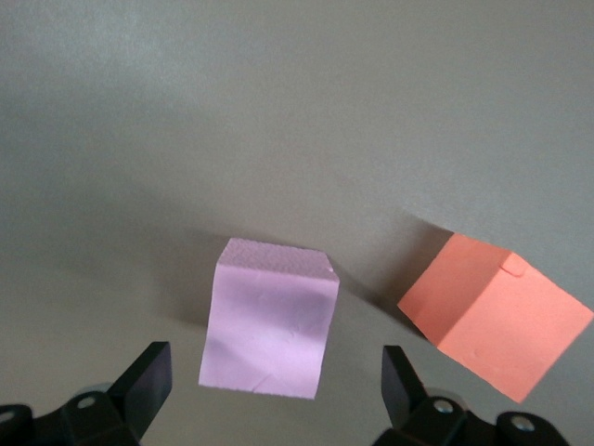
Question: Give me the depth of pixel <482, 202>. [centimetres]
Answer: about 23.2 cm

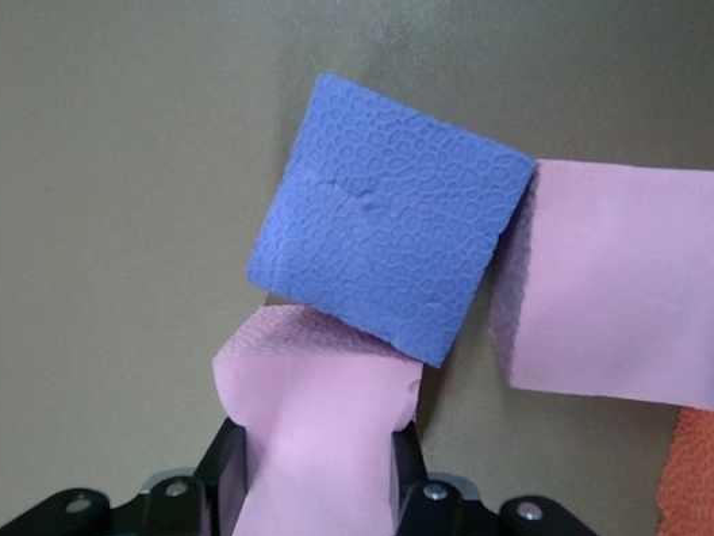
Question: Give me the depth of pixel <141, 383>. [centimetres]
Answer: about 21.9 cm

